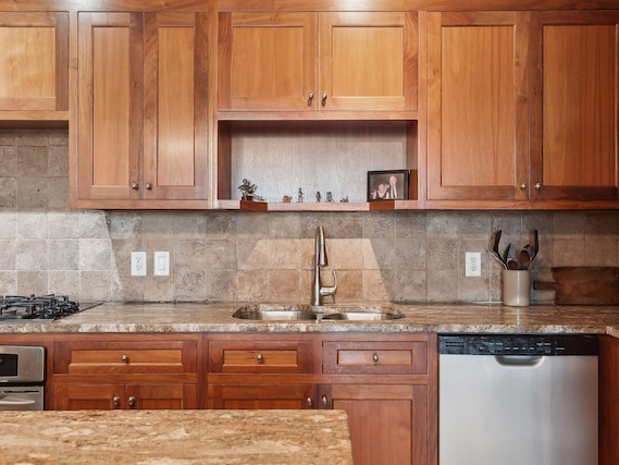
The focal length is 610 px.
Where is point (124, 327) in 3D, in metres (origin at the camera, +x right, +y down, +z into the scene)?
(-0.70, 0.36, 2.33)

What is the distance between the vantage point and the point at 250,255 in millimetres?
2989

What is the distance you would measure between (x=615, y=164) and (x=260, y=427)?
218 centimetres

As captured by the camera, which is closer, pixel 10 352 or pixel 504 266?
pixel 10 352

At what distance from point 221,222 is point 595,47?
73.7 inches

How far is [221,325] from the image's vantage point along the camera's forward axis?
2.33 meters

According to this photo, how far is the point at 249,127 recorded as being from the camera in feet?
9.59

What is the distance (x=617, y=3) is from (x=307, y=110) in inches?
55.8

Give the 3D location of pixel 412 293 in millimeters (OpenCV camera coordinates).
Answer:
(505, 298, 2961)

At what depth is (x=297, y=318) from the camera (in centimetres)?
287

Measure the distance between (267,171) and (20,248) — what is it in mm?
1273

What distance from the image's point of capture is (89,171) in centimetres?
266

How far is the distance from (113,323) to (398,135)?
1.57 meters

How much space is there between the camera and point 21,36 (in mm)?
2683

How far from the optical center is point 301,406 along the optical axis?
2.32m

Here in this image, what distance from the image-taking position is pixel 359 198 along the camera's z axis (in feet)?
9.78

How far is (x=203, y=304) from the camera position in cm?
293

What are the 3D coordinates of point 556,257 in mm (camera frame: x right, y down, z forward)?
(1203, 122, 2937)

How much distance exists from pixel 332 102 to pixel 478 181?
0.71 metres

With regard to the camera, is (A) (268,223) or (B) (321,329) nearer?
(B) (321,329)
